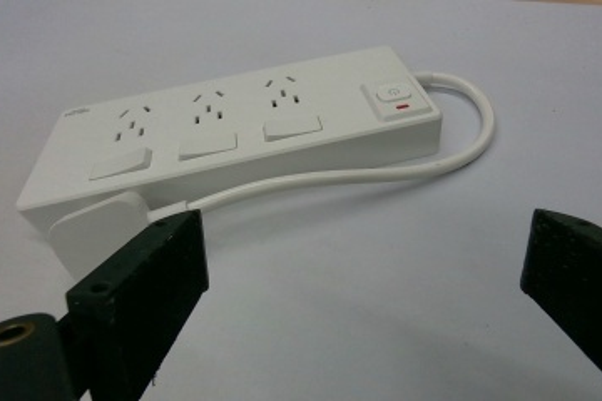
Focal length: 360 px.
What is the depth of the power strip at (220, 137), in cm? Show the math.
Real size: about 20.9 cm
Edges: (30, 176), (427, 96)
Apparent size = sqrt((427 - 30)^2 + (176 - 96)^2) = 405 px
Depth = focal length * real size / apparent size = 360 * 20.9 / 405 = 18.6 cm
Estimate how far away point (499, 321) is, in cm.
13.8
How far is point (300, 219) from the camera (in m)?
0.180
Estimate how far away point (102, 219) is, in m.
0.152
